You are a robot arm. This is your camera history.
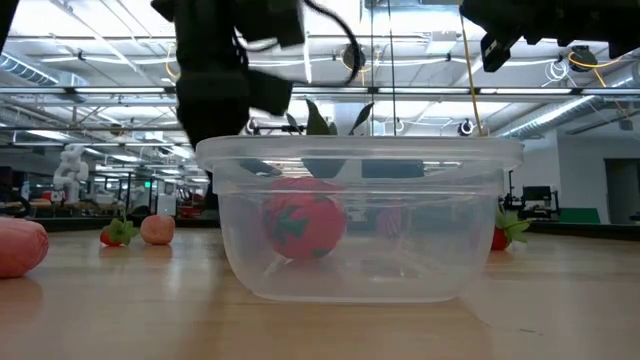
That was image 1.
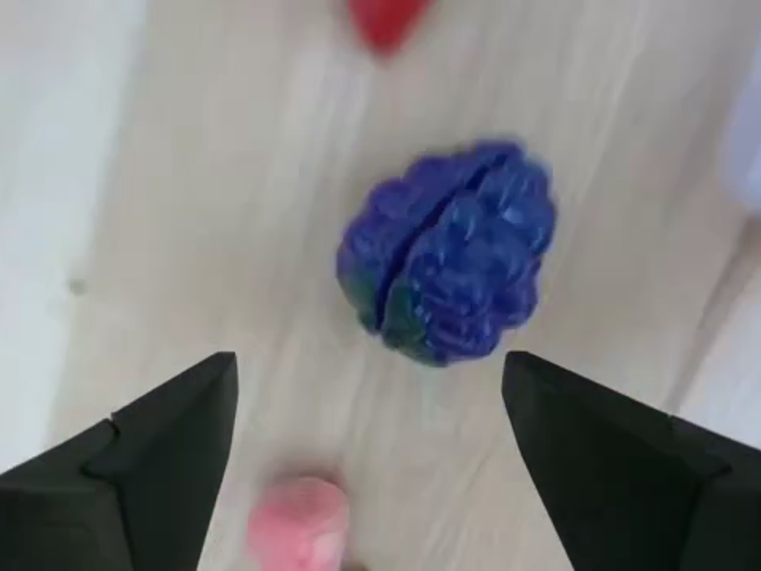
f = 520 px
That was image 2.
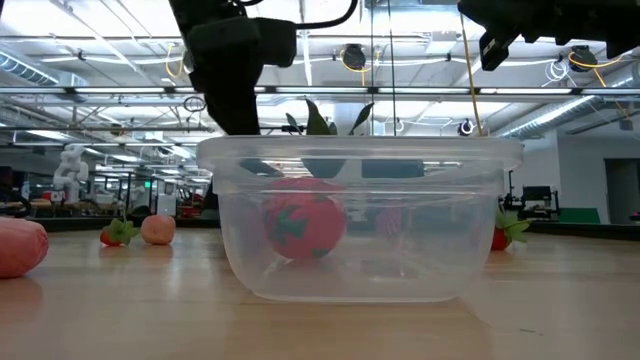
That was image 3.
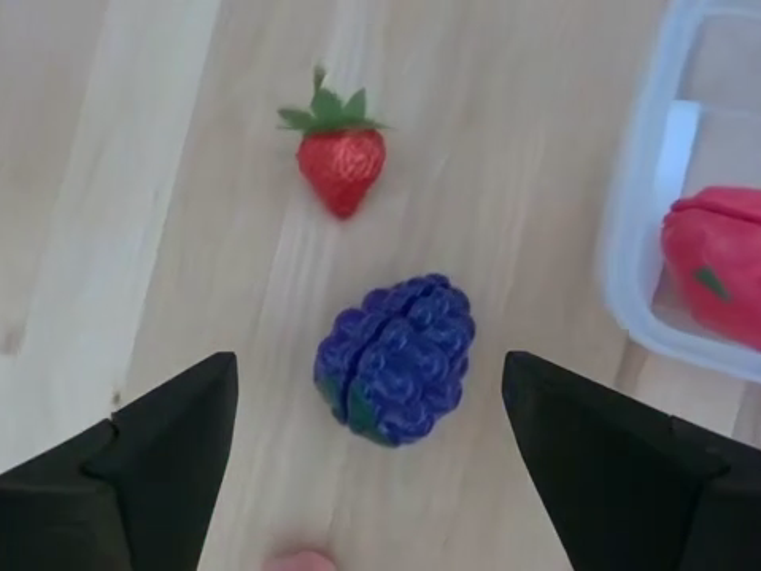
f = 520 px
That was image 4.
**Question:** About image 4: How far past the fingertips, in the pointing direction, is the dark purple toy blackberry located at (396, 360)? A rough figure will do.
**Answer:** Approximately 0.05 m.

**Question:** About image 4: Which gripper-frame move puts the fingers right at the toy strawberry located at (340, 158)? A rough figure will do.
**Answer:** Travel 0.01 m to the left, 0.04 m up and 0.09 m forward.

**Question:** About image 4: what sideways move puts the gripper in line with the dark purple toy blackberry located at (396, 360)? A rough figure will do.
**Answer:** Roughly 0.01 m to the right.

